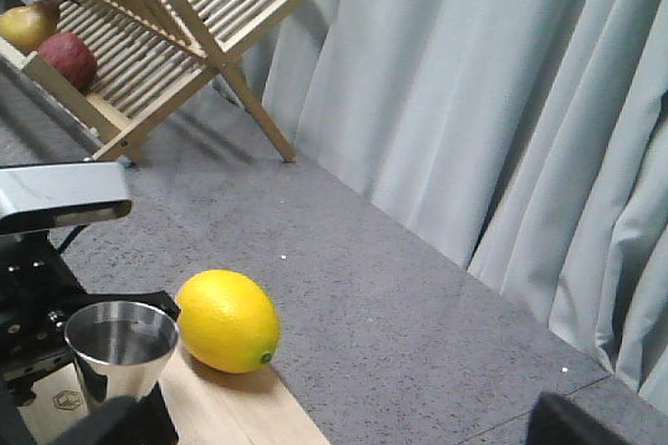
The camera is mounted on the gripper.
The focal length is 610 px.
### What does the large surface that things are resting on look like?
It is a dark grey surface with small pale speckles.

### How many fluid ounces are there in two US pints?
32 fluid ounces

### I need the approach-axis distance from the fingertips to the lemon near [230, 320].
around 0.264 meters

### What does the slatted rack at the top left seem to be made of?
It seems to be made of light-coloured wood.

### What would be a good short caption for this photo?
Yellow fruit beside a metal cup

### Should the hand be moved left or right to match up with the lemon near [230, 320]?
left

